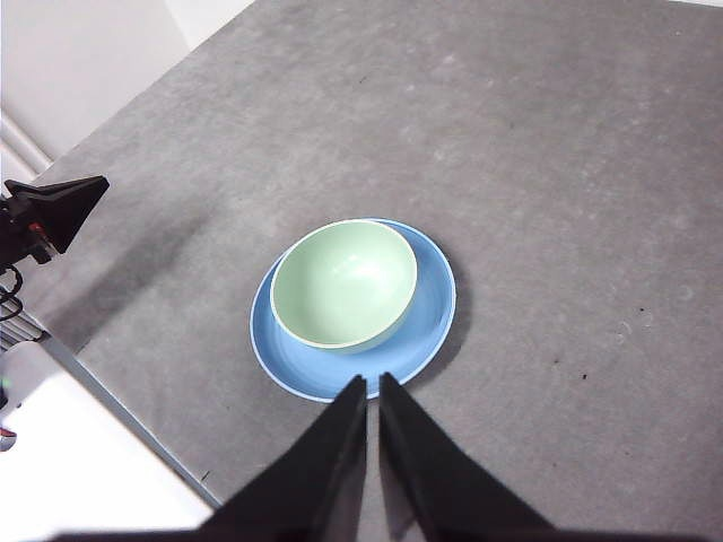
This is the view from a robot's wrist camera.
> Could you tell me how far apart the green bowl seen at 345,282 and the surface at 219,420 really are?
6.8 in
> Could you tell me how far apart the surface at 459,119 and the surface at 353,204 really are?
6.7 in
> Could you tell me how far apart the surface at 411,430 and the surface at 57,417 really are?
21.2 in
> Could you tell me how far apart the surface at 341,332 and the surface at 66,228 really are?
11.3 in
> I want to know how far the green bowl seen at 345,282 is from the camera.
19.8 in
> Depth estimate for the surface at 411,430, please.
3.6 in
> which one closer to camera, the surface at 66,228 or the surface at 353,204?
the surface at 66,228
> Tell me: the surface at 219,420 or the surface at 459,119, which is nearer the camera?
the surface at 219,420
